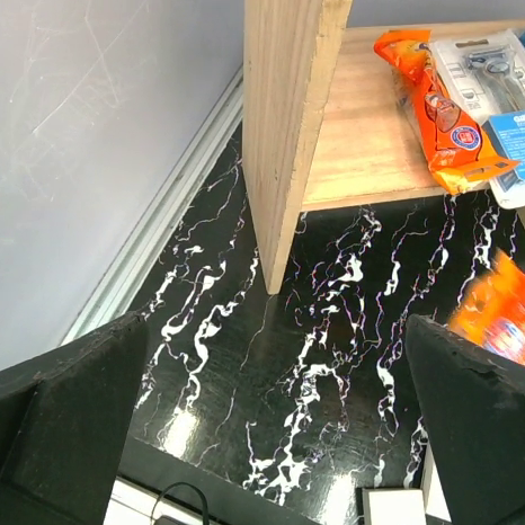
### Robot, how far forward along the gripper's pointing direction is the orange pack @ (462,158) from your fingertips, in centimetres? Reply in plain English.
To be level with the orange pack @ (462,158), the gripper must still advance 22.4 centimetres.

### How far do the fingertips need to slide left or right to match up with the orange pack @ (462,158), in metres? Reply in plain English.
The side-to-side move that centers the gripper on the orange pack @ (462,158) is 0.147 metres to the right.

